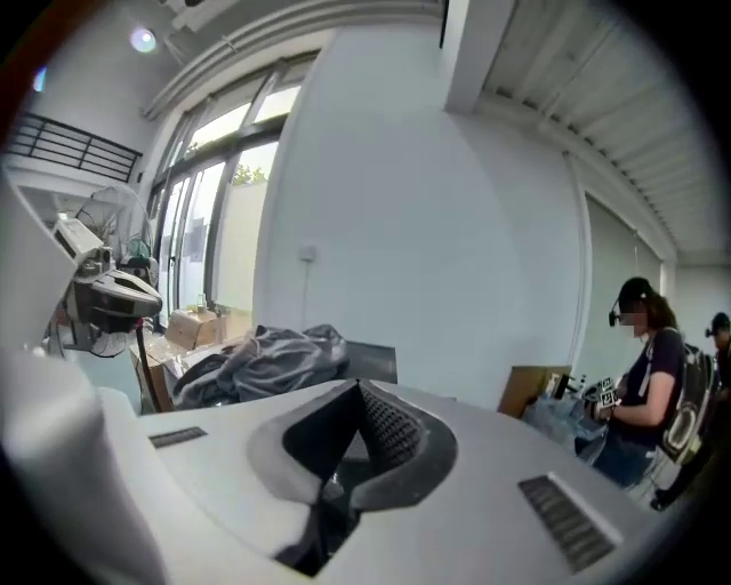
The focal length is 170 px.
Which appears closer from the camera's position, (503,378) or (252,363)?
(252,363)

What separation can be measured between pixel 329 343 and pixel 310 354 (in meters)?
0.157

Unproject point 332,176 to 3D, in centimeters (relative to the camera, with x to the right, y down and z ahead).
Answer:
(-17.9, -69.6, 90.3)

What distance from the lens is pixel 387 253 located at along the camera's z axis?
88.8 centimetres

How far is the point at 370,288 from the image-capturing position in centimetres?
91.3

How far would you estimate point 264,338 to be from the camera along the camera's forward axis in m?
0.418

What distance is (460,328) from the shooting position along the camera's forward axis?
0.854 m

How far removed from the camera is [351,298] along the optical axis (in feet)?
3.059

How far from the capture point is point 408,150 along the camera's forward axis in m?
0.826

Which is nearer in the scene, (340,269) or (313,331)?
(313,331)

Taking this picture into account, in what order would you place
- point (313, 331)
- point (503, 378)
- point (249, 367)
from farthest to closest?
point (503, 378) → point (313, 331) → point (249, 367)

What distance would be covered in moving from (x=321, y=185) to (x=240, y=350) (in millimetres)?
979

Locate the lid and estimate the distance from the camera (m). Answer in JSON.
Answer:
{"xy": [371, 359], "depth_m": 0.536}

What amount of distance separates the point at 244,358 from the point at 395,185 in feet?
3.312

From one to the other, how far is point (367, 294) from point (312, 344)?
1.724ft

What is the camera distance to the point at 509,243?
0.781 meters

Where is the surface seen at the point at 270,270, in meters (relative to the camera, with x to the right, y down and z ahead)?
(-0.582, -0.146, 0.998)

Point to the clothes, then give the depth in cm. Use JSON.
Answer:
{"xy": [257, 354], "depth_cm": 32.6}

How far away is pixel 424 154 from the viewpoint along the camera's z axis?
81.6 cm
